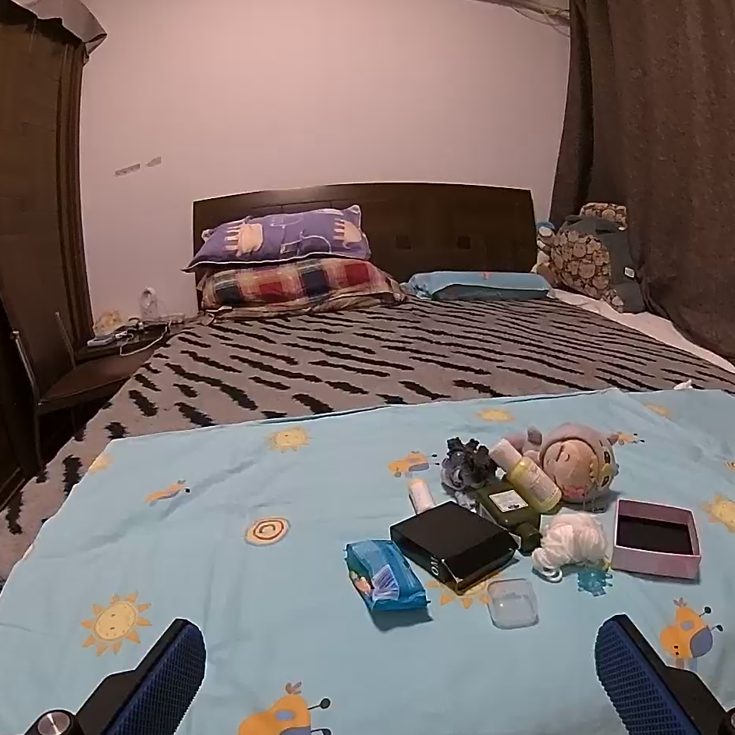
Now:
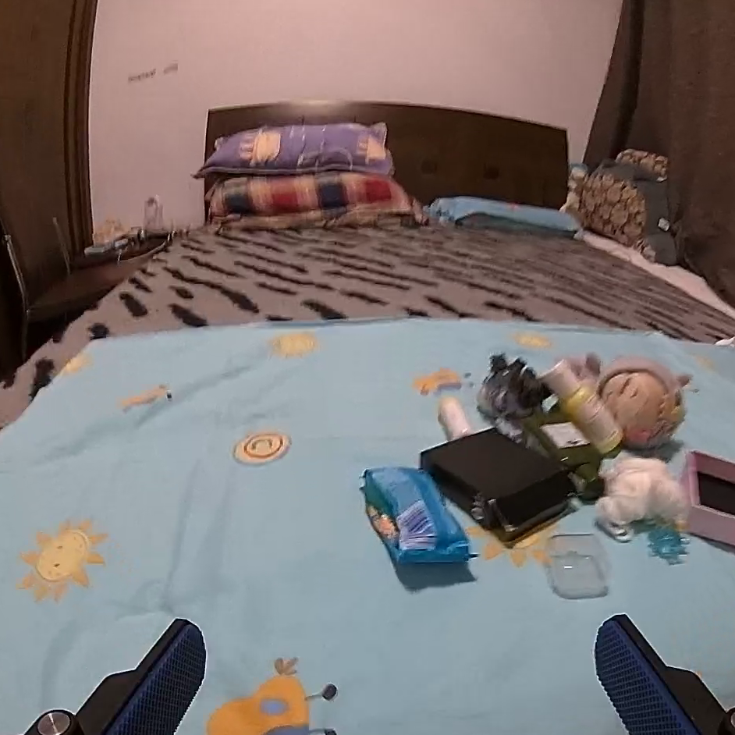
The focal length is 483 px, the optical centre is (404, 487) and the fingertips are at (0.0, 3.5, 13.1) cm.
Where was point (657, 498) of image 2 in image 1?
[580, 545]
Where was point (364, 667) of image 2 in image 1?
[351, 685]
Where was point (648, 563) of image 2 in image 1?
[575, 596]
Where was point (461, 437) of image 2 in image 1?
[424, 511]
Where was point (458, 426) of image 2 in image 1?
[423, 501]
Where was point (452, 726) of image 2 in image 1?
[415, 722]
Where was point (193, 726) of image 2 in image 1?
[229, 732]
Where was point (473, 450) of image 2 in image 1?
[430, 522]
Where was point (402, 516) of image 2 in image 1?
[375, 577]
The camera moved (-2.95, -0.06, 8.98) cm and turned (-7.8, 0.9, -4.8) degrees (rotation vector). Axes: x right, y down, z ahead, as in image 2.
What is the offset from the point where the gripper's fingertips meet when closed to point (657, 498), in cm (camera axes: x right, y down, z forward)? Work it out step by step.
Same point in image 1: (580, 545)
Lens distortion: too large to triangulate
Depth by eye ~ 27.6 cm
Right of the camera ~ 16.0 cm
Down from the camera ~ 0.7 cm
Offset = (right, down, depth) - fingertips = (16.0, 0.7, 27.6) - (0.0, 3.5, 13.1) = (16.0, -2.8, 14.5) cm
If I closed now, would that point be between the fingertips? no
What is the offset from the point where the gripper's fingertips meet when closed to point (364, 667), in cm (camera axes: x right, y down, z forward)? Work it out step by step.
Same point in image 1: (351, 685)
Lens distortion: too large to triangulate
Depth by eye ~ 21.2 cm
Right of the camera ~ -1.8 cm
Down from the camera ~ 8.3 cm
Offset = (right, down, depth) - fingertips = (-1.8, 8.3, 21.2) - (0.0, 3.5, 13.1) = (-1.8, 4.8, 8.1) cm
If I closed now, would that point be between the fingertips? no
